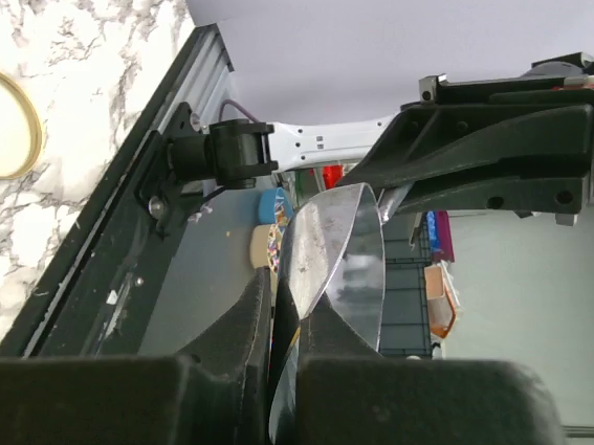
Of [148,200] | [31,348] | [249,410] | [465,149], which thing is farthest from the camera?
[148,200]

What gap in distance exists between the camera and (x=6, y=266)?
0.337m

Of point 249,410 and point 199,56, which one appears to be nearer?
point 249,410

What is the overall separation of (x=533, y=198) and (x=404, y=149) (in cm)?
7.3

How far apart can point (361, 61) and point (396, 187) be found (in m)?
0.643

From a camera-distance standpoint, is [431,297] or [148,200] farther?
[431,297]

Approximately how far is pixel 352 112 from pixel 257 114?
206 millimetres

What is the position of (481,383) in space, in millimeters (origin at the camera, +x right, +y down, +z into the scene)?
(14, 12, 31)

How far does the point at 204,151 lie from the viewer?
54.8 cm

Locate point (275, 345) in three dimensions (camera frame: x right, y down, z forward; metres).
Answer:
(-0.006, 0.033, 0.112)

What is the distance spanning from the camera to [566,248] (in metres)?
3.081

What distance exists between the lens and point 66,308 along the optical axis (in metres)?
0.394

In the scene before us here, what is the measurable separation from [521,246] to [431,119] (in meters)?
3.384

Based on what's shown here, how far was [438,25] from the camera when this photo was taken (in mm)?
710

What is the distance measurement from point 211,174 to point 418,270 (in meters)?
2.578

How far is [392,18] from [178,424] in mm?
782

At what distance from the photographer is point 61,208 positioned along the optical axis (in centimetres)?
39.5

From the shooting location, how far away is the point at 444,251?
118.71 inches

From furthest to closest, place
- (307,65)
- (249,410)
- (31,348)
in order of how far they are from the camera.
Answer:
(307,65)
(31,348)
(249,410)

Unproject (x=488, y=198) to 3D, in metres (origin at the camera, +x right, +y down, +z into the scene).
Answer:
(0.103, -0.013, 0.215)

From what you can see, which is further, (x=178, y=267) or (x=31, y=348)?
(x=178, y=267)

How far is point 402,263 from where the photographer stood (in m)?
2.963

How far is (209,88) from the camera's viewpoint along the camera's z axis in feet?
2.356
